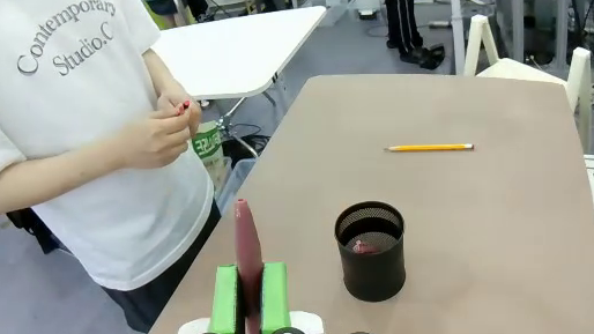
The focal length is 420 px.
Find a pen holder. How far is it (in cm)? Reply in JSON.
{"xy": [369, 229], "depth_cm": 52.2}
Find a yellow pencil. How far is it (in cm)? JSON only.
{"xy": [425, 147], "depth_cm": 68.7}
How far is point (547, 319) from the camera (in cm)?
40.0
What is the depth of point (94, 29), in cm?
56.9
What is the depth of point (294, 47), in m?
1.162
